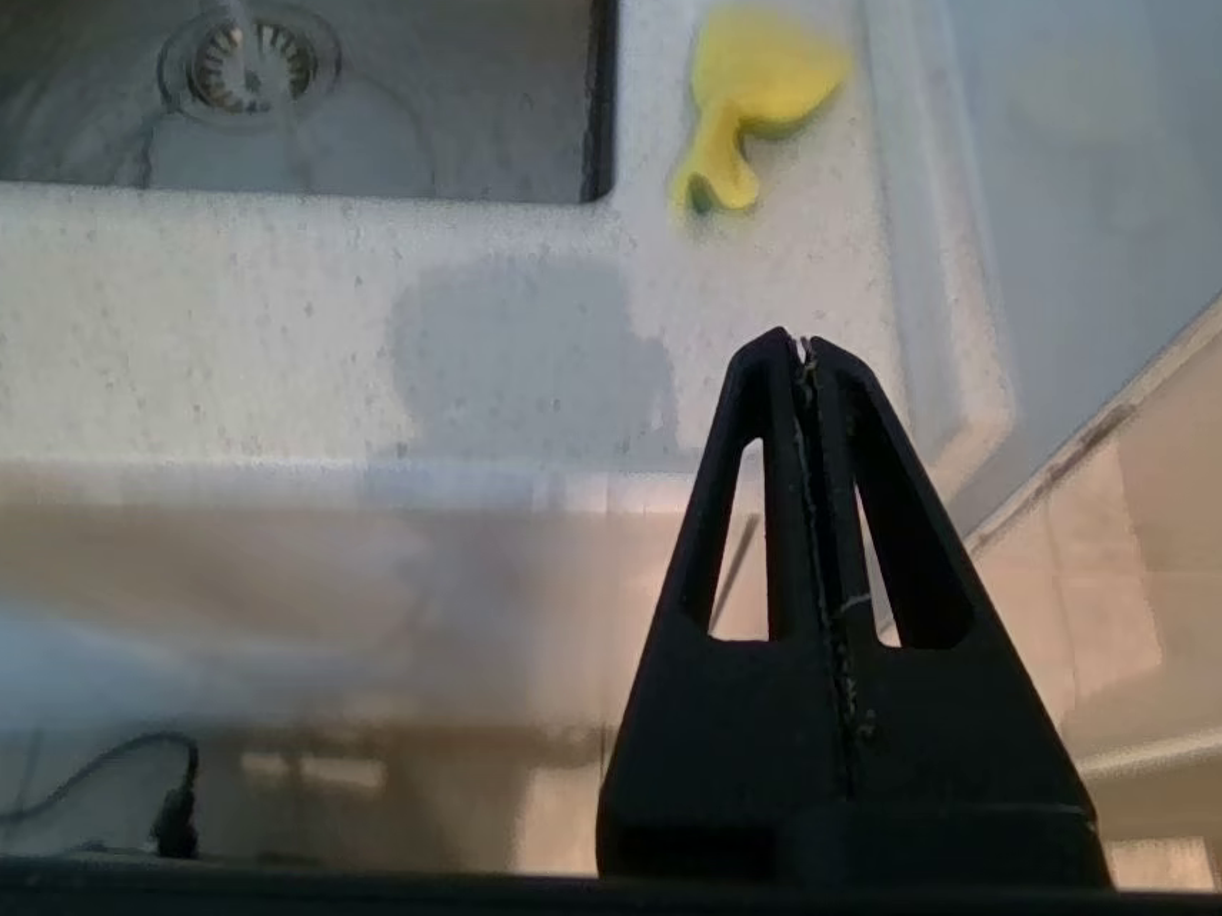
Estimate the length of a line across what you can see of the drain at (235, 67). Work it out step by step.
Real span ~ 11.2 cm
Edges: (159, 71), (337, 63)
Span in pixels = sqrt((337 - 159)**2 + (71 - 63)**2) = 178 px
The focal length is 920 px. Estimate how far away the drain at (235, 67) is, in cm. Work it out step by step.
Distance = focal length * real span / span in pixels = 920 * 11.2 / 178 = 57.9 cm
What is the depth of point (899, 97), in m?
0.33
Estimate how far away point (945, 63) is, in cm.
31.6
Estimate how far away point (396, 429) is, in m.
0.29
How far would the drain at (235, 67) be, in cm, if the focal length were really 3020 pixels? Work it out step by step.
Distance = focal length * real span / span in pixels = 3020 * 11.2 / 178 = 190.0 cm
